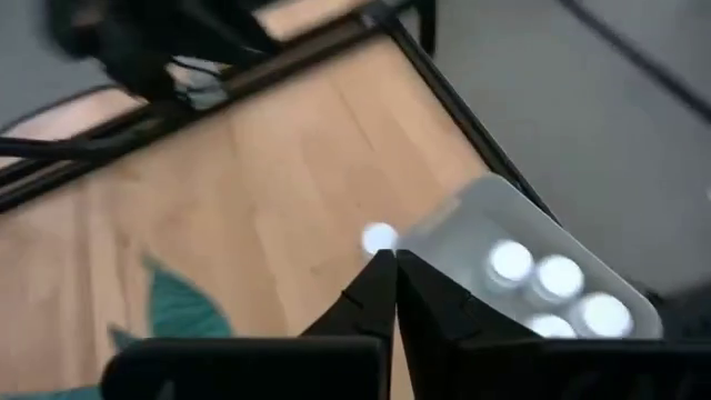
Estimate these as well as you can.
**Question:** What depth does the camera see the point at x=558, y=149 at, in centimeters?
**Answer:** 130.0 centimeters.

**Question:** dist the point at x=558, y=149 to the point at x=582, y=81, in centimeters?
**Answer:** 33.7 centimeters.

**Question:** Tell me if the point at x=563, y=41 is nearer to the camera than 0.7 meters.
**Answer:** No.

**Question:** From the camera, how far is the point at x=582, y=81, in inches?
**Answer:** 55.1 inches.

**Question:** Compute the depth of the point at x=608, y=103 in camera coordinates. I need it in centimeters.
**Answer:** 133.9 centimeters.

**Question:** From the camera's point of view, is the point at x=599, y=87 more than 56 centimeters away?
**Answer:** Yes.

